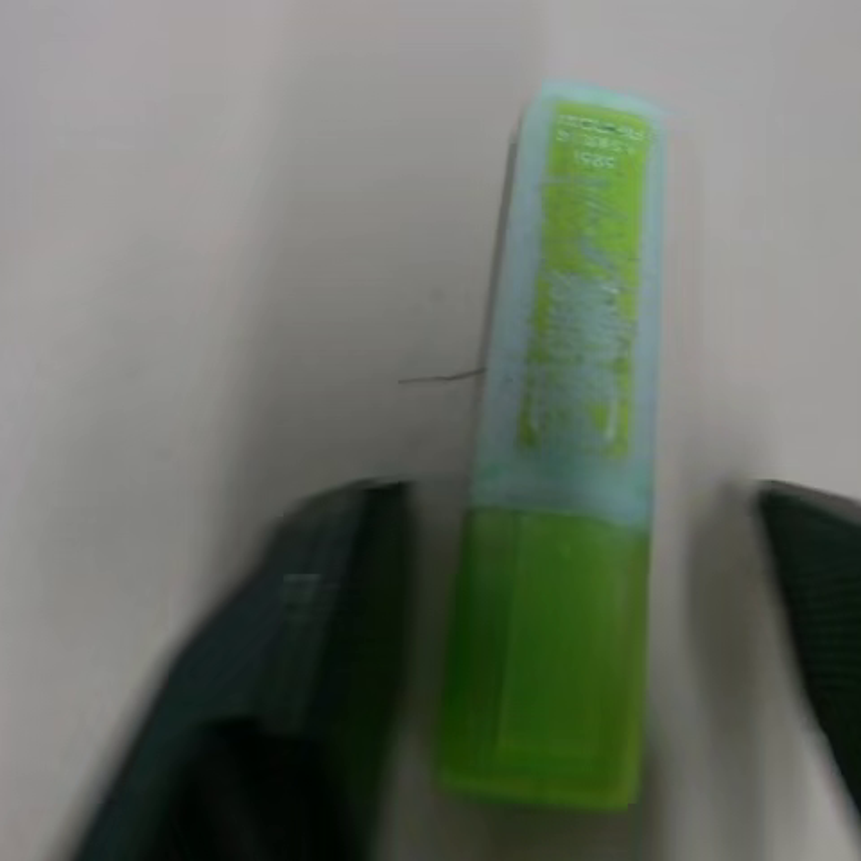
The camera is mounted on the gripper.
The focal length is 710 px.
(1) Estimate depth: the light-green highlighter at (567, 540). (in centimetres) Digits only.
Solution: 8.4
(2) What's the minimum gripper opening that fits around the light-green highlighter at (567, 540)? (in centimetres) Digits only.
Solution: 2.3
